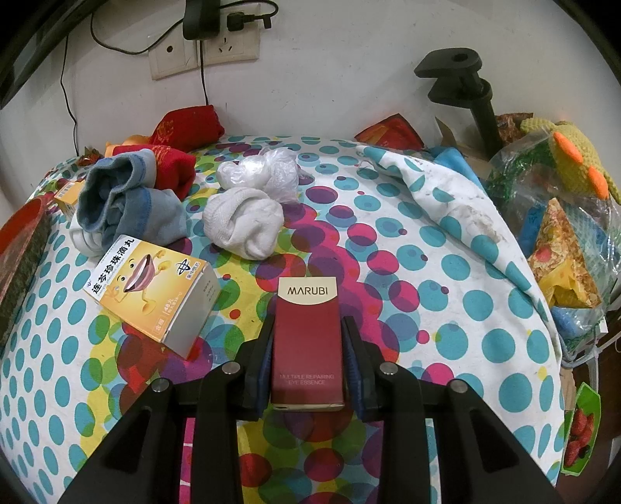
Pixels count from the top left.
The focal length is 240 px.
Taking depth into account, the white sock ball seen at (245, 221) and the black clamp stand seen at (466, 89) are 0.290 m apart.
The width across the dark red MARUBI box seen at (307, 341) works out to 0.027 m.
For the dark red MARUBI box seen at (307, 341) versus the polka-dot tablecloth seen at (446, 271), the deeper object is the polka-dot tablecloth.
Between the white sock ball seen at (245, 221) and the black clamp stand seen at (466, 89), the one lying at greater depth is the black clamp stand.
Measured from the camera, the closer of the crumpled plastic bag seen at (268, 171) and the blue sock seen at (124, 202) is the blue sock.
